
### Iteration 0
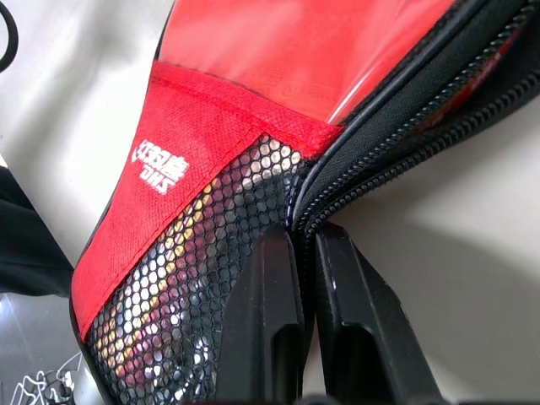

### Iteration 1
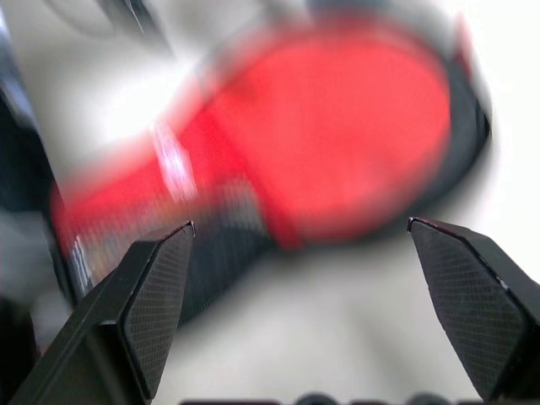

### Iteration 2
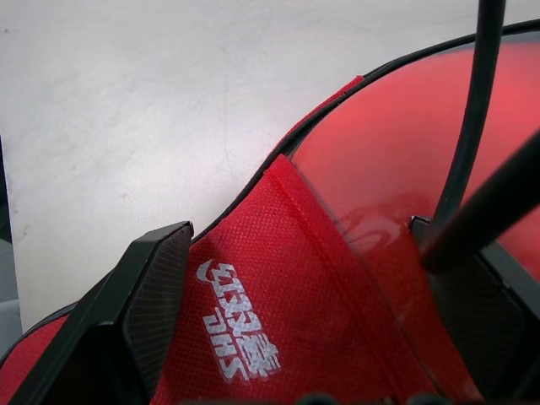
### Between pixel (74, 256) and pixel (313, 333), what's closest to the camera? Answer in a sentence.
From the camera's viewpoint, the closer of pixel (74, 256) and pixel (313, 333) is pixel (313, 333).

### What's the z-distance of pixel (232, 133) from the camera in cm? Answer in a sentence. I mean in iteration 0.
Seen from the camera, pixel (232, 133) lies at a depth of 10.7 centimetres.

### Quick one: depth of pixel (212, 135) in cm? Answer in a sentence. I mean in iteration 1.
Seen from the camera, pixel (212, 135) lies at a depth of 22.3 centimetres.

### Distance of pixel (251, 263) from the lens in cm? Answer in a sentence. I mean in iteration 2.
Pixel (251, 263) has a depth from the camera of 9.9 centimetres.

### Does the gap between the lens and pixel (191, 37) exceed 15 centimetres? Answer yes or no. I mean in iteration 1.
Yes

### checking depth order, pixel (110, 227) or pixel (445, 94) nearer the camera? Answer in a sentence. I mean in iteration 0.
Looking at pixel (110, 227) and pixel (445, 94), what sits nearer the lens is pixel (445, 94).

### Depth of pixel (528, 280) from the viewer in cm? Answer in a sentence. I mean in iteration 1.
Pixel (528, 280) has a depth from the camera of 6.5 centimetres.

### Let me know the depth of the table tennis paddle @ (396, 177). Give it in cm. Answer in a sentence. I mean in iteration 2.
Looking through the camera, the table tennis paddle @ (396, 177) is about 10.5 centimetres away.

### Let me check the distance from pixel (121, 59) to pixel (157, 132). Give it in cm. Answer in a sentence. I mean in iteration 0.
The direct distance between pixel (121, 59) and pixel (157, 132) works out to 12.8 centimetres.

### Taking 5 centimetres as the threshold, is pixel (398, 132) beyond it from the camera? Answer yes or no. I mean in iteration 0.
Yes

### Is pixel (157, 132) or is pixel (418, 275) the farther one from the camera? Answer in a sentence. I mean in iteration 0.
From the camera's viewpoint, the farther of pixel (157, 132) and pixel (418, 275) is pixel (157, 132).

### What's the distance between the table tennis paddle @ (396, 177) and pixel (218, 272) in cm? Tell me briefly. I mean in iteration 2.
Straight-line distance, the table tennis paddle @ (396, 177) to pixel (218, 272): 6.3 centimetres.

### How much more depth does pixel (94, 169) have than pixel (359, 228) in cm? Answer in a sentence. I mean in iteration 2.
The depth of pixel (94, 169) exceeds that of pixel (359, 228) by 5.9 centimetres.

